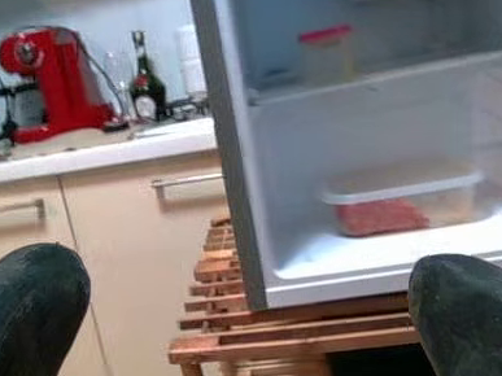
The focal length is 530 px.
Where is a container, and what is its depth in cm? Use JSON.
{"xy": [415, 193], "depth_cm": 60.6}
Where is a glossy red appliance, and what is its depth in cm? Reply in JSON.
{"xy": [49, 56], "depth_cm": 126.8}
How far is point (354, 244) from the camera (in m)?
0.624
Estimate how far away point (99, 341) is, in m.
1.124
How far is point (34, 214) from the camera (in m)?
1.052
